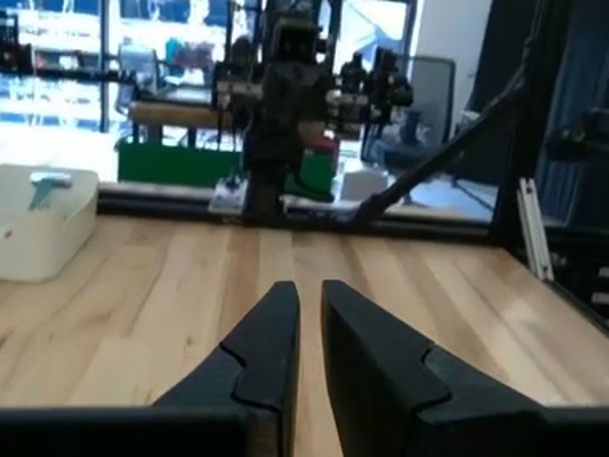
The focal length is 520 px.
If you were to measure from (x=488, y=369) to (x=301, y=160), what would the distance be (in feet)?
1.267

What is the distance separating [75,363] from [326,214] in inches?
18.02

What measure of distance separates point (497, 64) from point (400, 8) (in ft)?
3.241

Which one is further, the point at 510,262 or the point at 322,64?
the point at 510,262

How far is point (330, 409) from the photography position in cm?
39.0

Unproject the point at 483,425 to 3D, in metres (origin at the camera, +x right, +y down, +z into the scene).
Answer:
(0.015, 0.017, 0.046)

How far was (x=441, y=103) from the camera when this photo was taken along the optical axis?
3.555m

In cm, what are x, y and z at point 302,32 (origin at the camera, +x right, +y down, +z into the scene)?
(-0.3, -22.1, 57.9)

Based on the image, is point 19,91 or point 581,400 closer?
point 581,400

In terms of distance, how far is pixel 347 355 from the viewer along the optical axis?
84mm

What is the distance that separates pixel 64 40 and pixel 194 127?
268.7cm

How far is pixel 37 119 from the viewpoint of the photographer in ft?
13.397

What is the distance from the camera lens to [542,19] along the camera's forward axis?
71.3cm

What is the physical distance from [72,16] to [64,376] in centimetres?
434.8

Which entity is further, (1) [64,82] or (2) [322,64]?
(1) [64,82]

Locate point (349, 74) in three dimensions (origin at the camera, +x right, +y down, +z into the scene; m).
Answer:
(0.050, -0.177, 0.597)

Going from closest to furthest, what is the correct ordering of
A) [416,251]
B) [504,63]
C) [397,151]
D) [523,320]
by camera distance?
[523,320] → [416,251] → [397,151] → [504,63]

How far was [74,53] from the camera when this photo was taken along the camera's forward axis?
402.1 cm

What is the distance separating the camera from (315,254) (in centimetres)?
68.7

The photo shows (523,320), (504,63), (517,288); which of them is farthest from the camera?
(504,63)

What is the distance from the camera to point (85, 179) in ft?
2.208

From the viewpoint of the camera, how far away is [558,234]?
2.674 feet

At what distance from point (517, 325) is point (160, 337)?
0.366 metres
